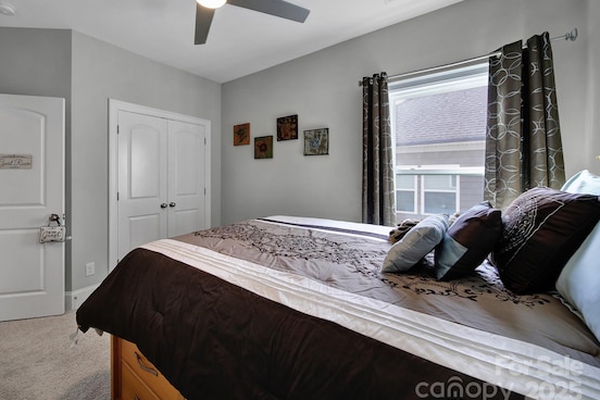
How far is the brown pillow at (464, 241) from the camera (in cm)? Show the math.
Opposite edges: (496, 208), (437, 279)
True span ≈ 33.5 cm
Apparent span = √((496 - 437)² + (279 - 208)²) = 92 px
Focal length ≈ 290 px
Depth = focal length · true span / apparent span = 290 · 33.5 / 92 = 105.6 cm
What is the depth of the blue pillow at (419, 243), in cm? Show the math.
Opposite edges: (382, 272), (448, 217)
True span ≈ 33.6 cm
Apparent span = √((448 - 382)² + (272 - 217)²) = 86 px
Depth = focal length · true span / apparent span = 290 · 33.6 / 86 = 113.3 cm
